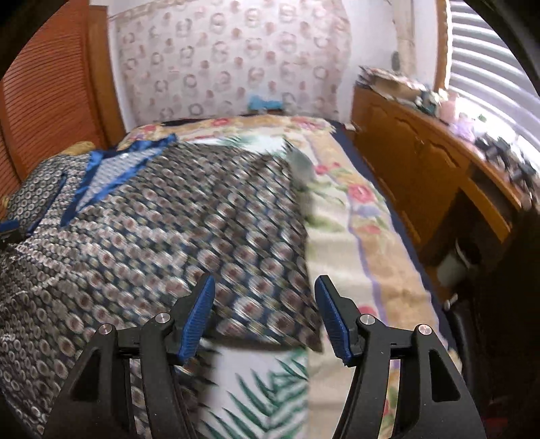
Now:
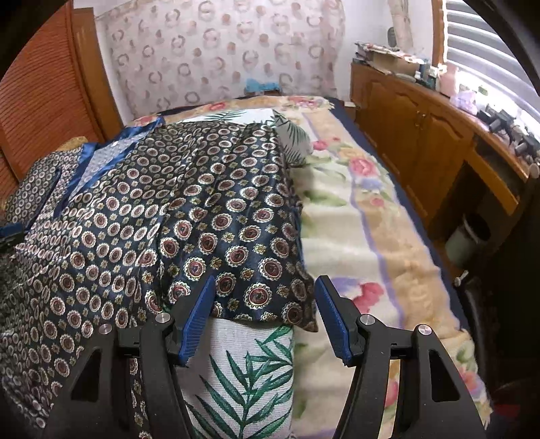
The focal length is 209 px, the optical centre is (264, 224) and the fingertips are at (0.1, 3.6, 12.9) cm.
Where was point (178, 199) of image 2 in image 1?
[199, 228]
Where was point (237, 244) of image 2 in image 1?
[259, 275]
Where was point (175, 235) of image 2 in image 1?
[202, 266]
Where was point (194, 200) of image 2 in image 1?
[217, 231]
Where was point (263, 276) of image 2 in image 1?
[284, 305]
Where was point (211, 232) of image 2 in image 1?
[235, 263]
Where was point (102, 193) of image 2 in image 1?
[116, 210]
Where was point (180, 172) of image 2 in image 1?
[199, 199]
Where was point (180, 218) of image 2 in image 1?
[204, 248]
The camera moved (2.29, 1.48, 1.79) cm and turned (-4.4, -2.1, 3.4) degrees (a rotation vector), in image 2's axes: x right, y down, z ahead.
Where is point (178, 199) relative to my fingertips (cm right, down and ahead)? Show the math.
Match in image 1: (199, 228)
Lens distortion: too large to triangulate
Estimated depth ~ 16.6 cm
Right of the camera ~ -7.4 cm
Down from the camera ~ -2.1 cm
Offset = (right, down, depth) - fingertips = (-7.4, -2.1, 16.6) - (0.1, 3.6, 12.9) = (-7.5, -5.7, 3.7) cm
If I closed now, would that point be between the fingertips? no
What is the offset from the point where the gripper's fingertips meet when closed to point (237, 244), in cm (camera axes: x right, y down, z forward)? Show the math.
Match in image 1: (259, 275)
Lens distortion: small
Without the rotation = (259, 275) rotated by (4.4, 2.1, -3.4) degrees = (269, 258)
Parallax in x = 269 - 237 = 32 px
Pixels from centre = 269 - 264 = 5 px
Depth = (focal length * move right - pixels from centre * move ahead) / parallax = (209 * 2.29 - 5 * 1.79) / 32 = (478.61 - 8.95) / 32 = 469.66 / 32 = 14.7 cm
Right of the camera = (x - centre x) * depth / focal length = (237 - 264) * 14.7 / 209 = -1.9 cm
Down from the camera = (y - centre y) * depth / focal length = (244 - 224) * 14.7 / 209 = 1.4 cm
Offset = (right, down, depth) - fingertips = (-1.9, 1.4, 14.7) - (0.1, 3.6, 12.9) = (-2.0, -2.2, 1.8) cm
If I closed now, would that point be between the fingertips? no
